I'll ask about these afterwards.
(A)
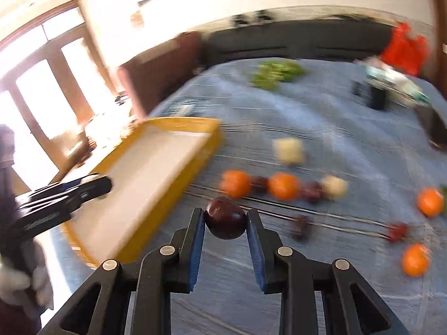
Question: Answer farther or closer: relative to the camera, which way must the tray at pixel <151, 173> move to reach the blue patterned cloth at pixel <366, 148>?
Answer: closer

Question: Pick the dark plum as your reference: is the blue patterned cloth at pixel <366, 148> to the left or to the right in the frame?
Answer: right

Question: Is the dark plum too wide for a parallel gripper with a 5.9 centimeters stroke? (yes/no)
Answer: no

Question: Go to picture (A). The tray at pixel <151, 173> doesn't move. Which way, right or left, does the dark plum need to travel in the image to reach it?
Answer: left

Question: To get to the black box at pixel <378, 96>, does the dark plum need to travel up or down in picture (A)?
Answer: up

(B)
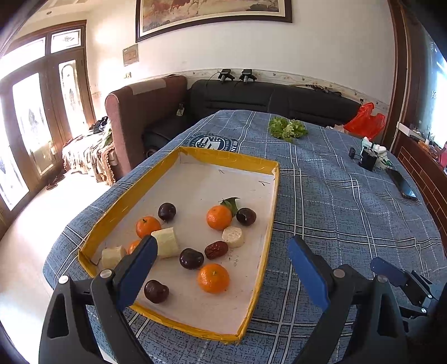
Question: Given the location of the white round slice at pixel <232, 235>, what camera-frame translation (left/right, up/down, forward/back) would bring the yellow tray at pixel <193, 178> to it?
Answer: right by 7.3 centimeters, then down by 8.3 centimeters, then back by 12.3 centimeters

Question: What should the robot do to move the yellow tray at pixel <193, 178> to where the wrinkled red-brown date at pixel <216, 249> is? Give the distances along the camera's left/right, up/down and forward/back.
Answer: right by 5.3 centimeters, then down by 9.6 centimeters, then back by 14.0 centimeters

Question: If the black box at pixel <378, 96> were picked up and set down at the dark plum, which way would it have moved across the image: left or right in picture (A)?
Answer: left

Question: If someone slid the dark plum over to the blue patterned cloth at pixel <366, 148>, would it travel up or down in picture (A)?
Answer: up

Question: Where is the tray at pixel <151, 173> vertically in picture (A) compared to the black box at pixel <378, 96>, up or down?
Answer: down

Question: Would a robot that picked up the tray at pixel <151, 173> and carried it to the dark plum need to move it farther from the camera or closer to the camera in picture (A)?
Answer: closer

